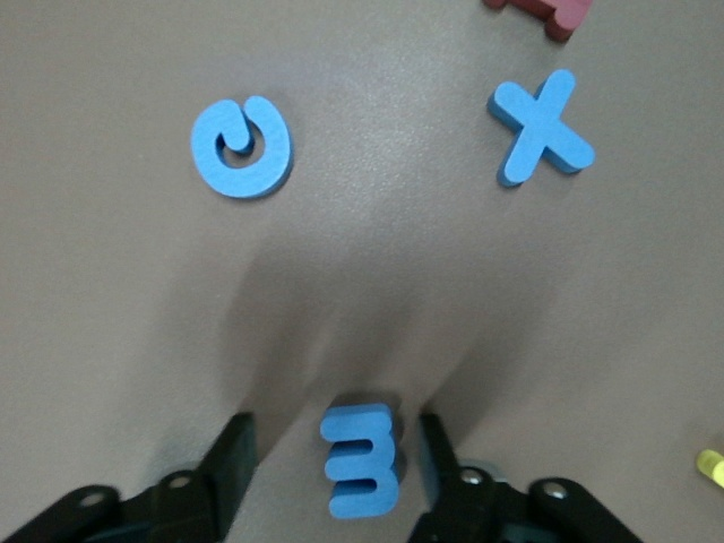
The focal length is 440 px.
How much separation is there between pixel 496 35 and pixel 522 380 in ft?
0.375

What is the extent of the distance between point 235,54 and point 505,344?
131 mm

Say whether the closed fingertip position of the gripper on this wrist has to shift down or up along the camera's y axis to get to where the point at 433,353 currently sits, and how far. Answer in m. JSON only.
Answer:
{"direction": "up", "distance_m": 0.033}

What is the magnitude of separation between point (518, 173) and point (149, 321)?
0.429 ft

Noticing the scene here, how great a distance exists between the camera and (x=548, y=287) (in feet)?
0.479

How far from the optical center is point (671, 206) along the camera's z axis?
5.66 inches

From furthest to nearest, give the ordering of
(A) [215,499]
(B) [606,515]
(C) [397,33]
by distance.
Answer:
(C) [397,33], (A) [215,499], (B) [606,515]

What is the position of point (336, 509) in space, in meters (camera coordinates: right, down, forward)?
(-0.009, 0.079, 0.146)

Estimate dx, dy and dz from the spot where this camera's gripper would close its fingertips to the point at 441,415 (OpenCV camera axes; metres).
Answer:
(0.037, -0.011, -0.014)

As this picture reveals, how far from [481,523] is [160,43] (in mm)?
164

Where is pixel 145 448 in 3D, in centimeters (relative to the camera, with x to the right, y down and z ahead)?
(-7.6, 6.1, 15.1)

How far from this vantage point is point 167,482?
0.365 feet

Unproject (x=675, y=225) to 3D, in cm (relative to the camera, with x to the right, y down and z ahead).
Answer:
(10.4, -1.6, 14.4)

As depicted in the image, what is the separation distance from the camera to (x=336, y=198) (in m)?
0.145

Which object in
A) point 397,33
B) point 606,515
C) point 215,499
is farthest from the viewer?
point 397,33

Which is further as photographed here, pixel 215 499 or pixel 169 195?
pixel 169 195

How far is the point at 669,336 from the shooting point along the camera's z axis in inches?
5.78

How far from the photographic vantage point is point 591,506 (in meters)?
0.098

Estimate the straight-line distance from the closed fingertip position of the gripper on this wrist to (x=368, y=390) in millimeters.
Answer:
27

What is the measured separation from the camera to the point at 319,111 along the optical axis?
14.3cm

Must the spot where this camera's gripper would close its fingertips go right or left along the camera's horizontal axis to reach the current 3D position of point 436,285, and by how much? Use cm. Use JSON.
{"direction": "right", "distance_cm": 3.5}

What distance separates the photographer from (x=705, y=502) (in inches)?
5.94

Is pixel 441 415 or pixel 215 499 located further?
pixel 441 415

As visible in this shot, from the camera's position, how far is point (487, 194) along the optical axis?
14.4cm

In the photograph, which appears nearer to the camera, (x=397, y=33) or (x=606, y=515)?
(x=606, y=515)

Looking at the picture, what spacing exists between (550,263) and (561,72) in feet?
0.196

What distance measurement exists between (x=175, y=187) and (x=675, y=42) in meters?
0.169
